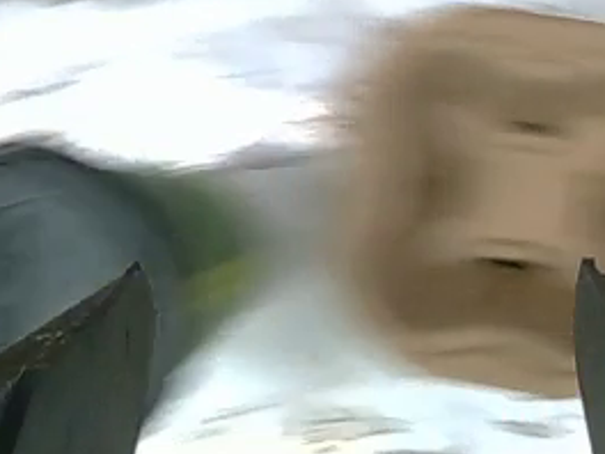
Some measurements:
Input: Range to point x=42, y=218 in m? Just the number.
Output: 0.243
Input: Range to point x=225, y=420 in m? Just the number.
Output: 0.366
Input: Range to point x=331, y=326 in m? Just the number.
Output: 0.352
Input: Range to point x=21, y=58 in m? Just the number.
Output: 0.376
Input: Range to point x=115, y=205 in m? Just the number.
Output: 0.239
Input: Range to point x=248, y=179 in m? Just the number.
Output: 0.356
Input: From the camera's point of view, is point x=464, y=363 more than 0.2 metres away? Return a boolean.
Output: true
